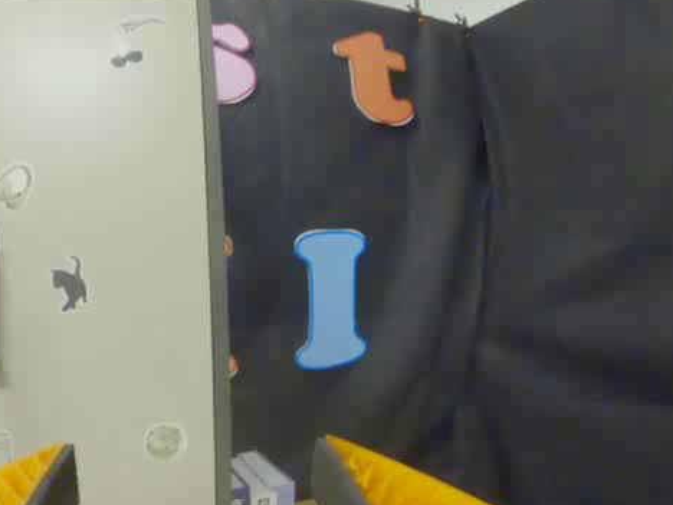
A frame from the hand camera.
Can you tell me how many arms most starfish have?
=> Most starfish have five arms, though some species have many more.
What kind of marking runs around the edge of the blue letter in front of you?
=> It has a brighter, darker blue outline around its edge.
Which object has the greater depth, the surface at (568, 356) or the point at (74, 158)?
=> the surface at (568, 356)
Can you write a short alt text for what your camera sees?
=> Colorful cut-out letters hang on a black curtain beside a pale panel dotted with stickers, with yellow-orange gripper fingers at the bottom.
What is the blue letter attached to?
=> the black curtain
